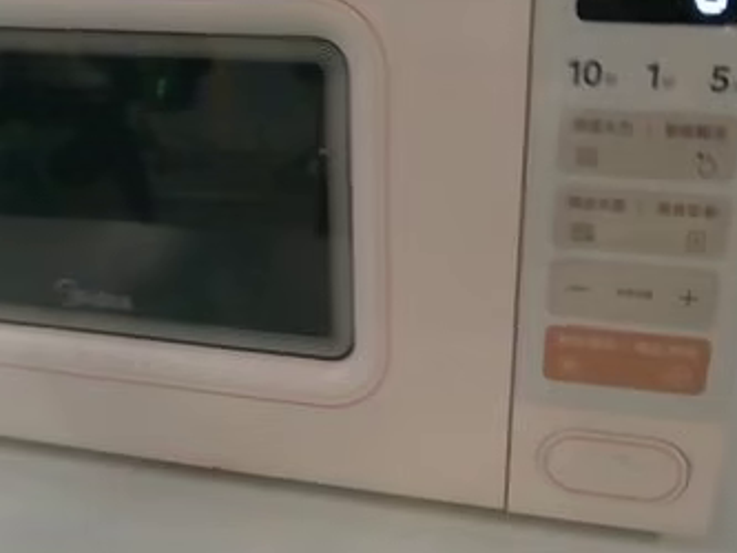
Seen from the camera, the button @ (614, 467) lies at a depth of 13.2 in.
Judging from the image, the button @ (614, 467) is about 2.2 in long.
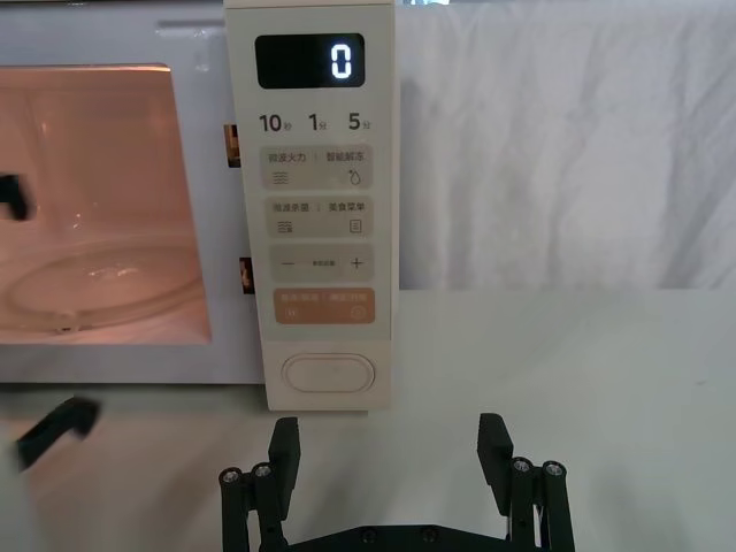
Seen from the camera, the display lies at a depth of 8.5 in.
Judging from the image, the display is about 2.0 in long.
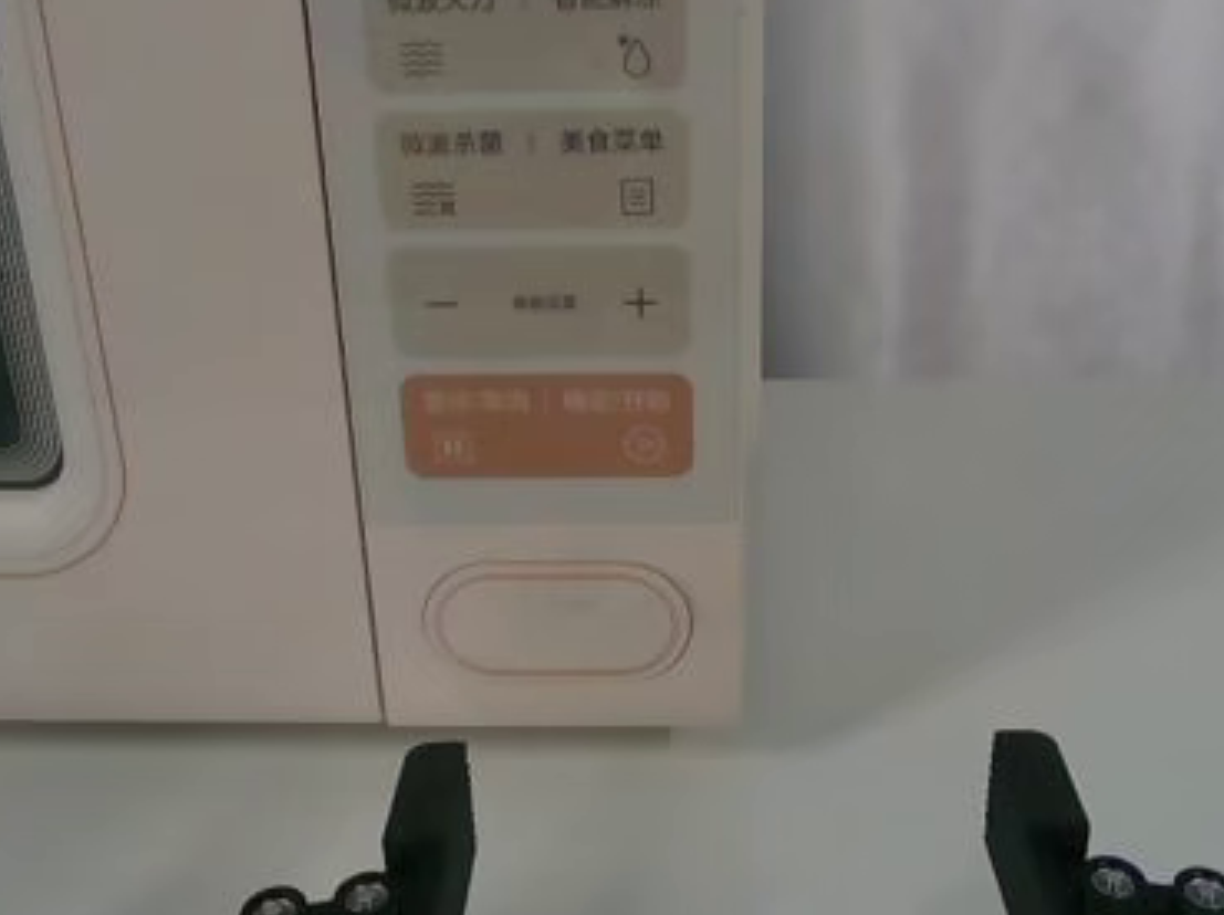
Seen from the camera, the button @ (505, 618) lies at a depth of 11.1 in.
